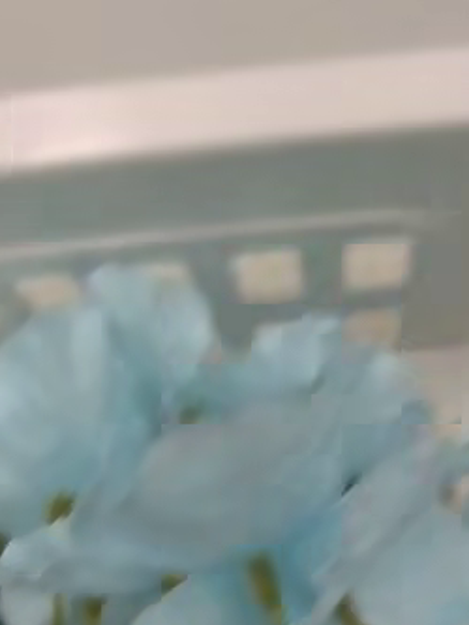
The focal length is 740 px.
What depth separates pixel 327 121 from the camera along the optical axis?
0.128 m

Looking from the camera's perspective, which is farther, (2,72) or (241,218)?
(2,72)

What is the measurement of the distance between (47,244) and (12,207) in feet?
0.042

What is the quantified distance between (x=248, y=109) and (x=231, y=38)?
0.160 m

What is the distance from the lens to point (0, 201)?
0.141 m

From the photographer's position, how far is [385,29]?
0.269 meters

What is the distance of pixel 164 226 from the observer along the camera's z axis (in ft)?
0.492

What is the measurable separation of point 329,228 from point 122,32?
0.166 meters

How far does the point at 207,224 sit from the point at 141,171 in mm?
19

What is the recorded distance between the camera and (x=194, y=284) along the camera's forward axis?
0.572 ft

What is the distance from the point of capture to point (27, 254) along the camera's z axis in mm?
157

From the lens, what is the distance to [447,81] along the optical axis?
0.127 meters

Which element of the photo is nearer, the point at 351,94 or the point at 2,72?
the point at 351,94

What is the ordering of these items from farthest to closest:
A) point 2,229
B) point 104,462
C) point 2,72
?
point 2,72, point 2,229, point 104,462

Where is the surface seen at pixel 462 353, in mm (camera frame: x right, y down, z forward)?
(70, 13, 223)

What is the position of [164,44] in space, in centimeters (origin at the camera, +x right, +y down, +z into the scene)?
(-2.4, -9.4, 28.1)

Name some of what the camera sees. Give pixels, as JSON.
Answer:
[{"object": "blue flower", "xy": [267, 530]}]

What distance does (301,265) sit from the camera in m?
0.168
